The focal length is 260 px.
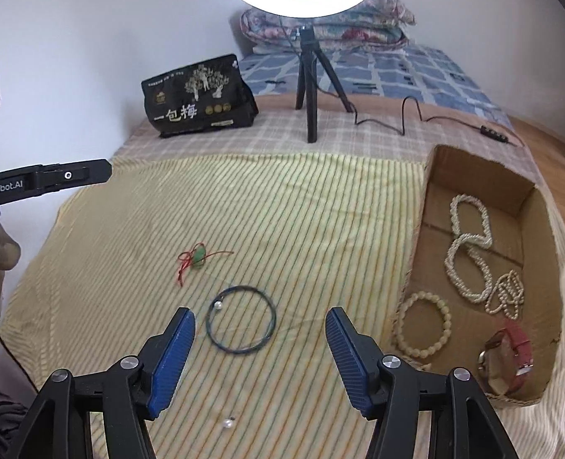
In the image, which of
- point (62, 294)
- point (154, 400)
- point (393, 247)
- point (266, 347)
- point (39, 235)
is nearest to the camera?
point (154, 400)

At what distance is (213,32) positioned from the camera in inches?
30.97

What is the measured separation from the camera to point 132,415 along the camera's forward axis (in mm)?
44

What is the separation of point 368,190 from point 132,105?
2.100 ft

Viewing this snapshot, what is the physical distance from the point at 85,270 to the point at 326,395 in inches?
14.59

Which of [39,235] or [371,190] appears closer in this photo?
[371,190]

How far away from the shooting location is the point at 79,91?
390 millimetres

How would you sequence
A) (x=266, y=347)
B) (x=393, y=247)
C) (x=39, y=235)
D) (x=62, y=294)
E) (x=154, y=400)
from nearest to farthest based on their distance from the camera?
(x=154, y=400) < (x=266, y=347) < (x=393, y=247) < (x=62, y=294) < (x=39, y=235)

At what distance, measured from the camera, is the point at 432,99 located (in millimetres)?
518

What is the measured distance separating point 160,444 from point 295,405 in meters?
0.137

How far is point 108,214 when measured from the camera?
37.2 cm

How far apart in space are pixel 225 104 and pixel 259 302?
383mm

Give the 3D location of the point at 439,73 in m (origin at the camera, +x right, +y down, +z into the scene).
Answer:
(0.589, -0.579, 0.685)

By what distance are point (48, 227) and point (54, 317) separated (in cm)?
25.1

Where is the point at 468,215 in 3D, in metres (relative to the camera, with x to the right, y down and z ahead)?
(0.231, -0.021, 0.258)

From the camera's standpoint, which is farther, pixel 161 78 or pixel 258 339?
pixel 161 78

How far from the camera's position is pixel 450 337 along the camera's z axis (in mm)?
181

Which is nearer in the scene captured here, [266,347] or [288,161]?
[266,347]

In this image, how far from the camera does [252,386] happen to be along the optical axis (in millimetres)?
192

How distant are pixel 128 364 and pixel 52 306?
38.3cm

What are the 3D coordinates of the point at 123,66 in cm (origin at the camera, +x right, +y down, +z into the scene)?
(-40.7, -44.9, 48.2)

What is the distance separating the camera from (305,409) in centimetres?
17.4

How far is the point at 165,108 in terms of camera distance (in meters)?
0.468
